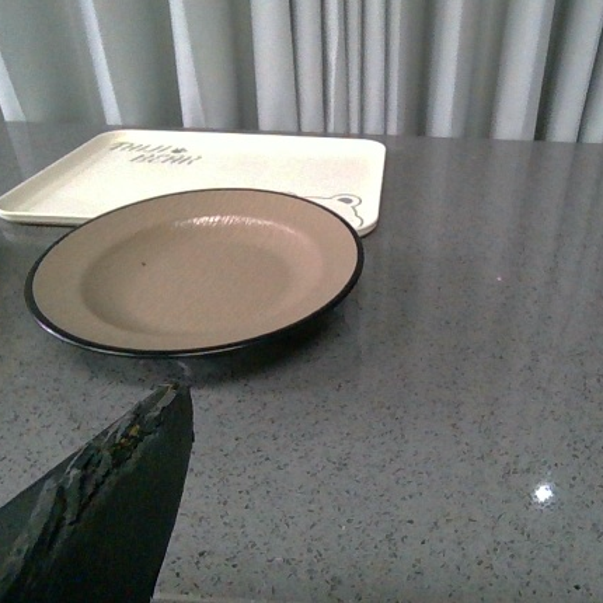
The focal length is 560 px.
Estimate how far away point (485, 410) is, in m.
0.332
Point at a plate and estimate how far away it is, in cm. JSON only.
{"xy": [201, 272], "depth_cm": 41.9}
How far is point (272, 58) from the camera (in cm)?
74.6
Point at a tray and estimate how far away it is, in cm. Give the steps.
Position in the image: (124, 167)
Opposite edges: (35, 175), (380, 186)
Size in the image = √((380 − 35)² + (186 − 175)²) = 345 px
Real size ≈ 37.5 cm
Depth = focal length × real size ÷ size in the image = 560 × 37.5 ÷ 345 = 60.9 cm
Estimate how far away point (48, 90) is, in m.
0.809
